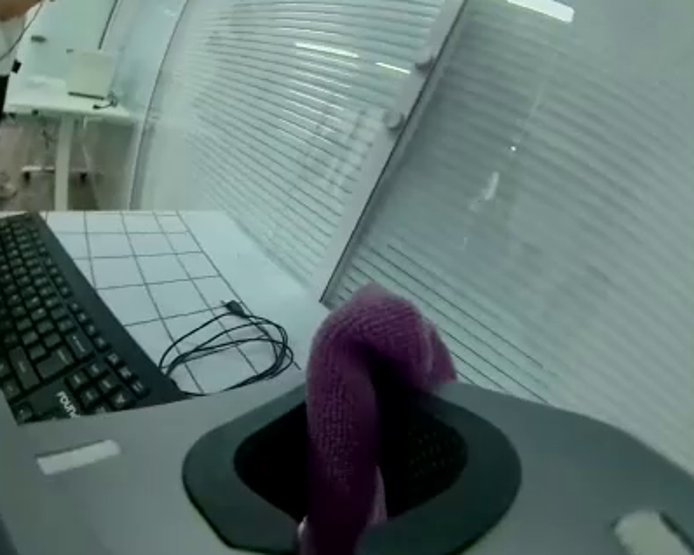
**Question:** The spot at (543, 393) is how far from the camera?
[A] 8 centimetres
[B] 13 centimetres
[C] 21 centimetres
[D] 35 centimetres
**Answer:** D

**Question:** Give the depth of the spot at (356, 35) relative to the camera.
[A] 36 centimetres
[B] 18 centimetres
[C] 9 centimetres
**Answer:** A

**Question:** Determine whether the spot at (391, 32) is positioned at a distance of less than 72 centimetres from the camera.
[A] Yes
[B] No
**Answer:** A

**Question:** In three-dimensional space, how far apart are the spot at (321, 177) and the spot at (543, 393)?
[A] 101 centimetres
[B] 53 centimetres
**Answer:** B

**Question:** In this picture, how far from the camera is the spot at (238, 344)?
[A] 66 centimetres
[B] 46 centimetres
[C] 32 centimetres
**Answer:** C

